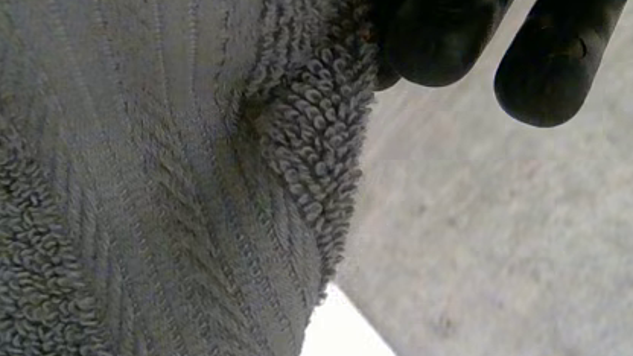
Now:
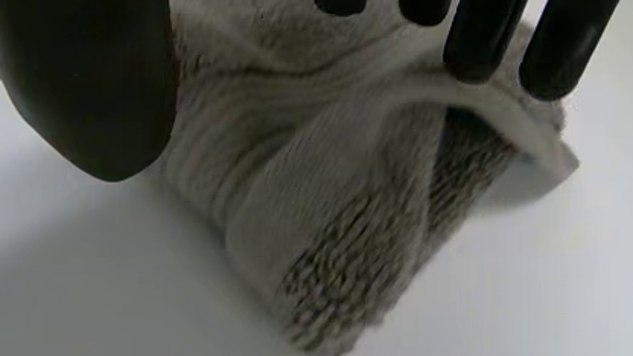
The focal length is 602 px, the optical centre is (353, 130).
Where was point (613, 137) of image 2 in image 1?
out of view
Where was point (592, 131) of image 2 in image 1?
out of view
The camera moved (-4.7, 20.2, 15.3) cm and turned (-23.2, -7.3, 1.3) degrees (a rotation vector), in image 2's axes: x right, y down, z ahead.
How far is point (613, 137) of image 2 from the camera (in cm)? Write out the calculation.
Match in image 1: out of view, so can't triangulate
Depth: about 43.3 cm
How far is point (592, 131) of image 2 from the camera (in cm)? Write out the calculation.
Match in image 1: out of view, so can't triangulate
Depth: about 42.6 cm
